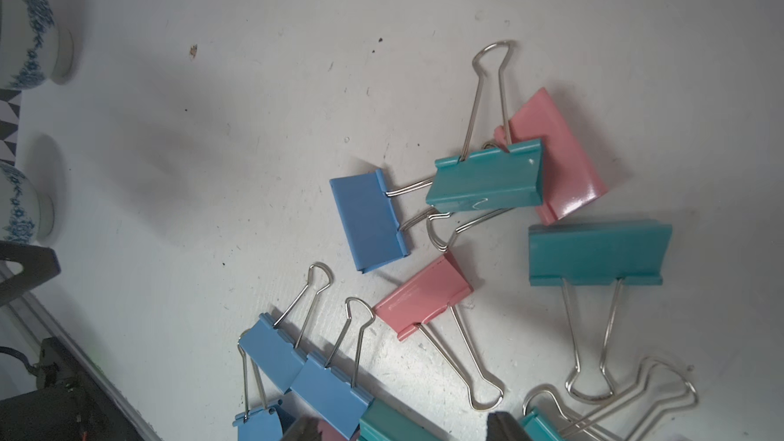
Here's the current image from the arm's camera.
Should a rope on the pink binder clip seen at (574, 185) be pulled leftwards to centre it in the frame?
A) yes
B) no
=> A
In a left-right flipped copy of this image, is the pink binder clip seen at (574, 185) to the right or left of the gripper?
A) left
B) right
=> A
